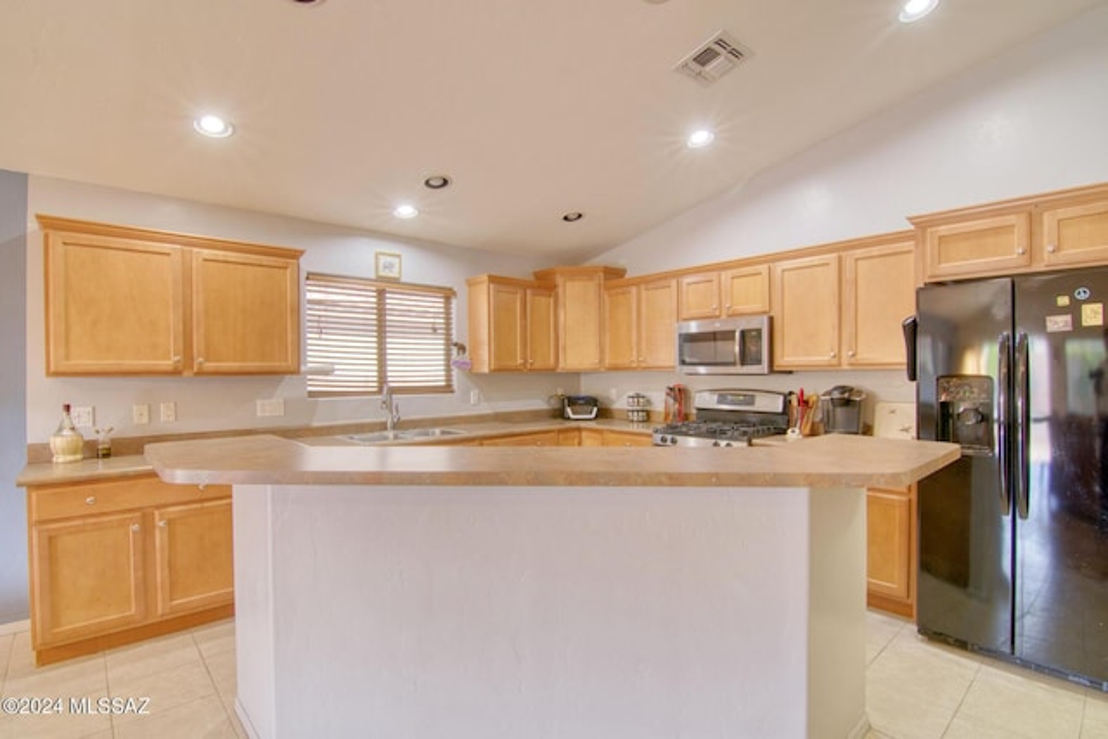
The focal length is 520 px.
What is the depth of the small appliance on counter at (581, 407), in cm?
490.6
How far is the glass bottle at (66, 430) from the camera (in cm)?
280.3
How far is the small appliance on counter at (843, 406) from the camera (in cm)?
334.6
